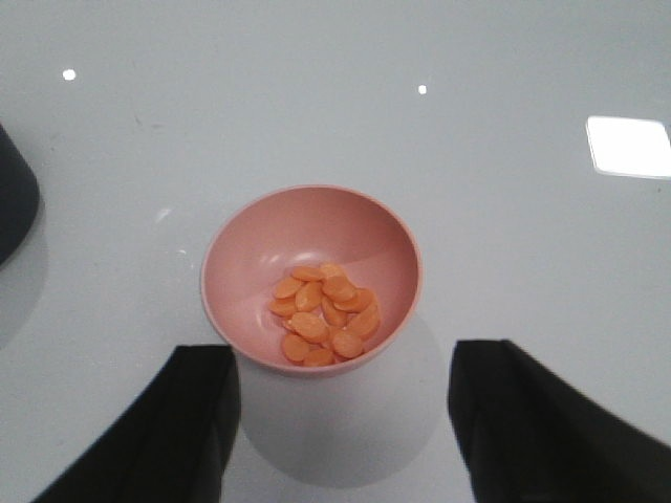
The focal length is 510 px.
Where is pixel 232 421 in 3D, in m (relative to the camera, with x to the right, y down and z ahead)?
(-0.021, 0.038, 0.109)

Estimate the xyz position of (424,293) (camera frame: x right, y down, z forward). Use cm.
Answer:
(6.6, 3.9, 37.0)

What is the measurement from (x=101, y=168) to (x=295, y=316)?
0.239 meters

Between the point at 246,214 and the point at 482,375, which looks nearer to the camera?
the point at 482,375

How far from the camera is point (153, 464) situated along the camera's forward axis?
0.259ft

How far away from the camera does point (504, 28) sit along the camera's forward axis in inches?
22.37

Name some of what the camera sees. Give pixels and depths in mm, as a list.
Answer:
- pink bowl (311,278): 351 mm
- ham (323,312): 346 mm
- pot (16,199): 394 mm

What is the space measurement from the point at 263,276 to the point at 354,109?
0.675ft

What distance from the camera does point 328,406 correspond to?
1.058ft

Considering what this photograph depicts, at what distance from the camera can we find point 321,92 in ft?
1.669

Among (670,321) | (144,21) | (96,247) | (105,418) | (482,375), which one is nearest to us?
(482,375)

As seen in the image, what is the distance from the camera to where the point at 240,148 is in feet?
1.520

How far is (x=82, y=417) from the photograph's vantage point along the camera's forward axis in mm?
323

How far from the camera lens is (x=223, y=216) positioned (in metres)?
0.416

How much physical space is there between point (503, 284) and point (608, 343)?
2.96 inches

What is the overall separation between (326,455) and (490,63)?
41.6 cm

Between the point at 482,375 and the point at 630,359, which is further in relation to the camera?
the point at 630,359

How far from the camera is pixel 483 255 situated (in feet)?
1.277
